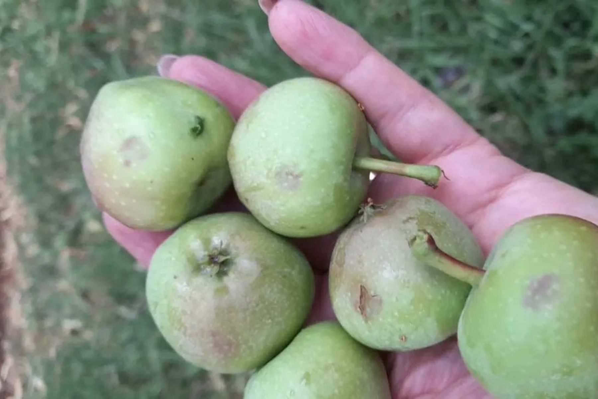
The real-world width of the green pear at (x=307, y=158) is close to 4.6cm.
The camera sees the green pear at (x=307, y=158) at a depth of 29.3cm.
The estimated depth of the pear stem at (x=400, y=169) from the camera is 29.8cm.
Edge to edge, the pear stem at (x=400, y=169) spans 0.3cm.
End to end, the pear stem at (x=400, y=169) spans about 2.6cm.
